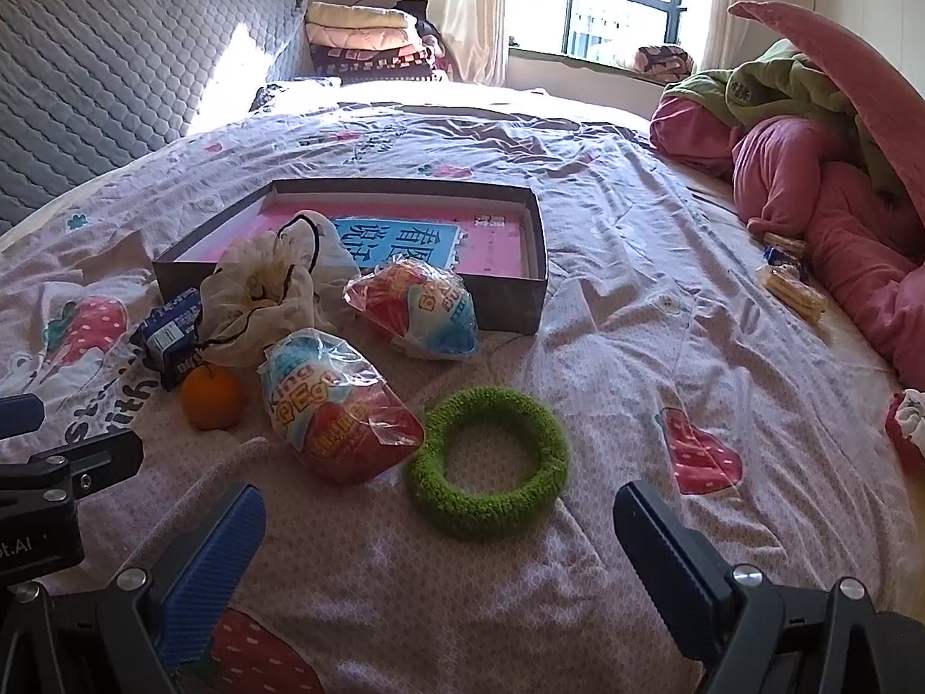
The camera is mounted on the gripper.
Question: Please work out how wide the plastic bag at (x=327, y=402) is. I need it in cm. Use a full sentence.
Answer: A gripper closing on the plastic bag at (x=327, y=402) needs an opening of about 4.8 centimeters.

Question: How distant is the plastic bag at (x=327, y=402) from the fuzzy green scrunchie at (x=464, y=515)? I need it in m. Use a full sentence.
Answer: Measured in 3D, the distance from the fuzzy green scrunchie at (x=464, y=515) to the plastic bag at (x=327, y=402) is 0.069 meters.

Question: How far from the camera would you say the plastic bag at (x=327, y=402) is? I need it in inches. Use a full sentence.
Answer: Measured from the camera, the plastic bag at (x=327, y=402) is 6.4 inches away.

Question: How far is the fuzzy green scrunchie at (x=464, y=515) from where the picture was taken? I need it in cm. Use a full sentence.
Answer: The fuzzy green scrunchie at (x=464, y=515) sits 16.1 centimeters from the camera.

